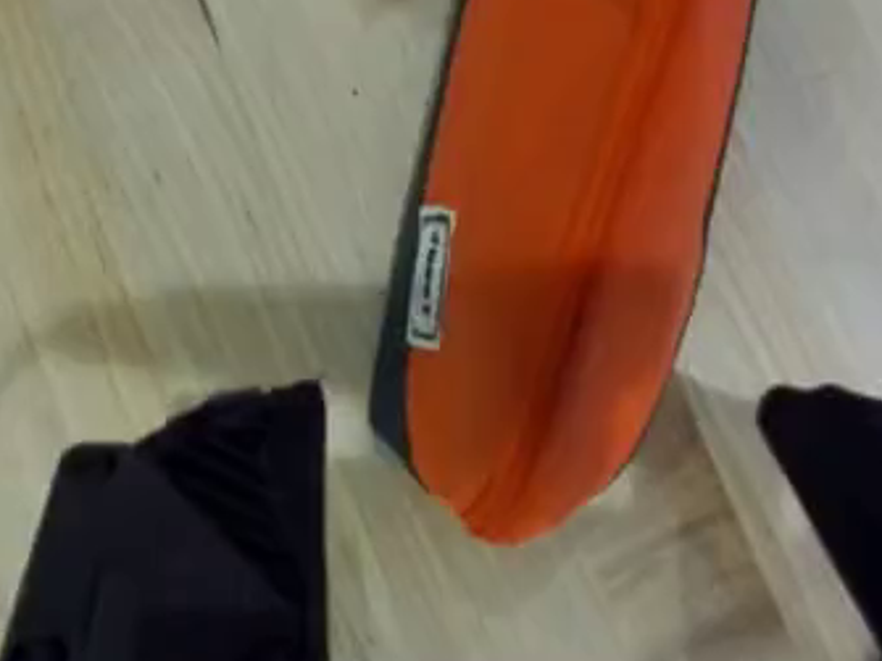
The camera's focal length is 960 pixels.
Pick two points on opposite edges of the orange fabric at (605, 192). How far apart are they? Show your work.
True span: about 7.1 cm
Edge pixels: (430, 157), (706, 212)
Span in the image = sqrt((706 - 430)^2 + (212 - 157)^2) = 281 px
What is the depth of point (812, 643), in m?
0.287
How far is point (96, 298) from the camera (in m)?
0.306
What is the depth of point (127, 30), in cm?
30.6
